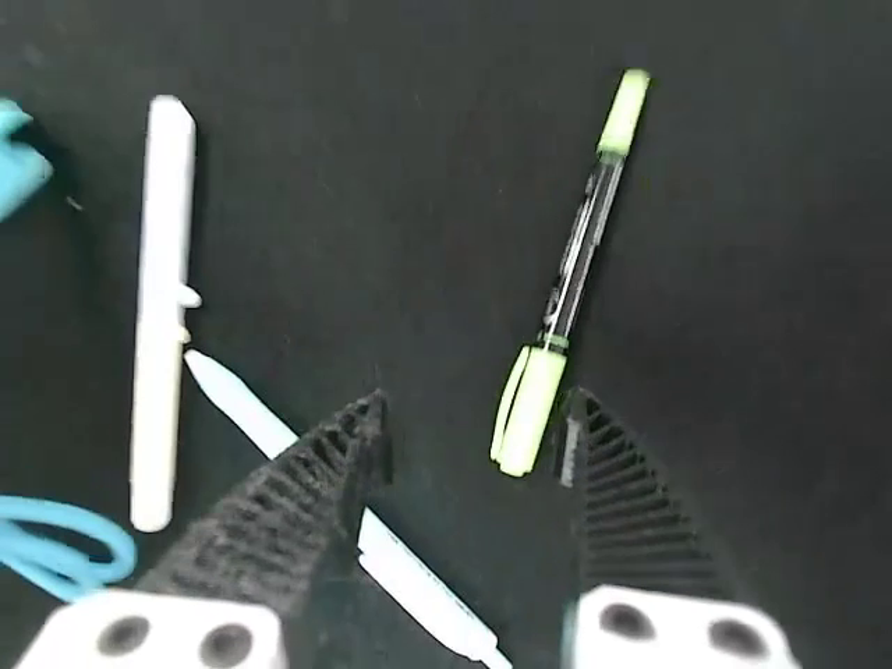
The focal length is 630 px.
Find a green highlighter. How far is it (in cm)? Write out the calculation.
Position in the image: (572, 272)
Edges: (506, 473), (626, 71)
Size in pixels = √((626 − 506)² + (473 − 71)²) = 420 px
Actual size ≈ 14.2 cm
Depth = focal length × actual size ÷ size in pixels = 630 × 14.2 ÷ 420 = 21.3 cm
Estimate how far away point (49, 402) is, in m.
0.218
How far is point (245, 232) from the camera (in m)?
0.220
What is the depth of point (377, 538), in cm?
20.9
